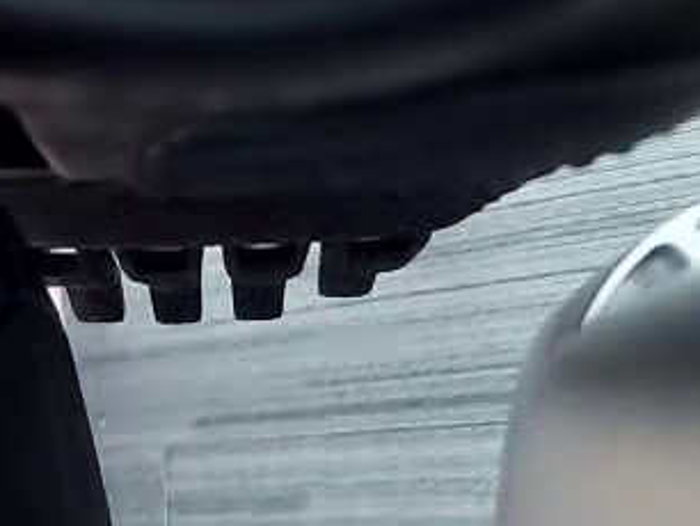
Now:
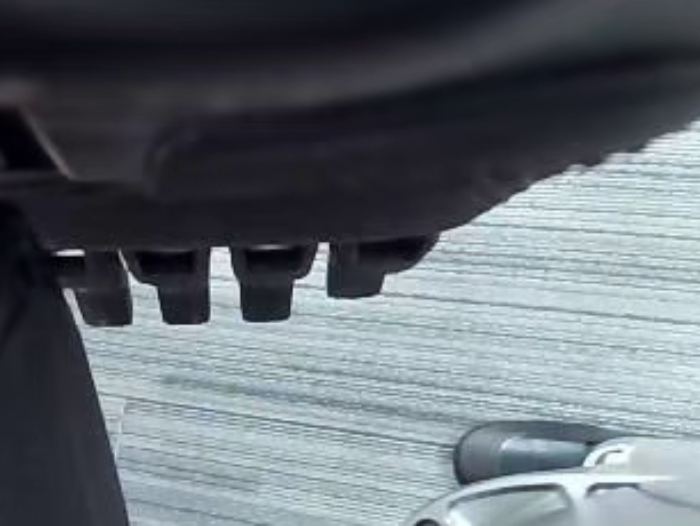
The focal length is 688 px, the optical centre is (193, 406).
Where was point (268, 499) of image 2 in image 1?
[317, 512]
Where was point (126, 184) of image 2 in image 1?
on the gripper
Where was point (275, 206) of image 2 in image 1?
on the gripper
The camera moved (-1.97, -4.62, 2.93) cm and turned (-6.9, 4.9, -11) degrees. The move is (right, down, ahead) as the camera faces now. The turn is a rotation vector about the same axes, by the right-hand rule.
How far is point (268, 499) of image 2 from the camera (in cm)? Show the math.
Match in image 1: (317, 512)
Lens distortion: small
With the camera's turn undone = (317, 512) rotated by (6.9, -4.9, 11) degrees = (242, 444)
Shift in y = 444 - 499 = -55 px
Pixels from centre = 444 - 406 = 38 px
Depth = (focal length · move down - pixels from centre · move ahead) / shift = (688 · (-4.62) - 38 · 2.93) / (-55) = (-3178.56 - 111.34) / (-55) = -3289.9 / (-55) = 59.8 cm
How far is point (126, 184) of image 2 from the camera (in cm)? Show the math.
Match in image 1: it moves with the camera, so can't triangulate
Depth by eye ≈ 6.0 cm
